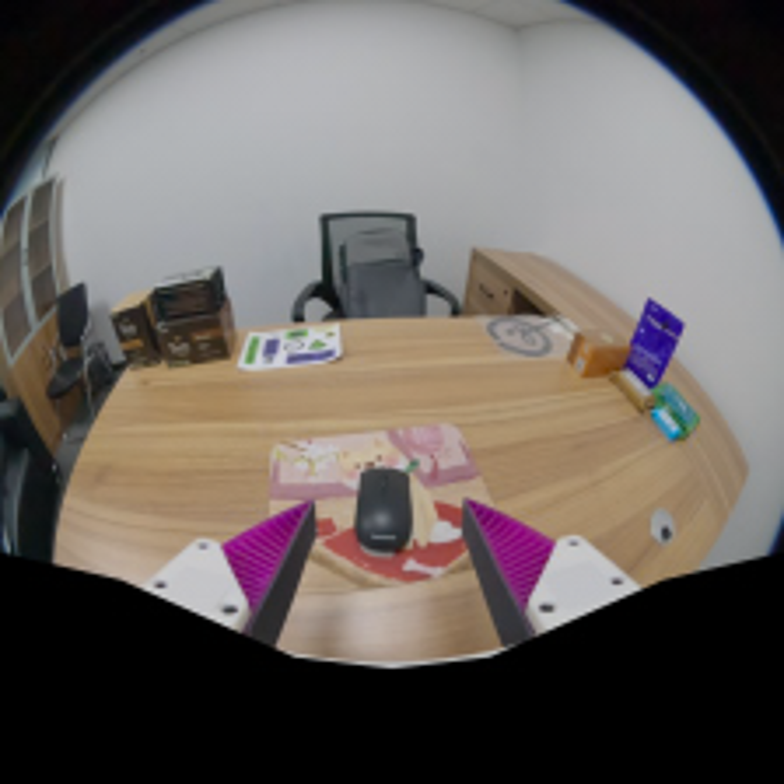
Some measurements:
> Is the small black mouse more than 10 cm wide, edge to edge?
A) No B) Yes
A
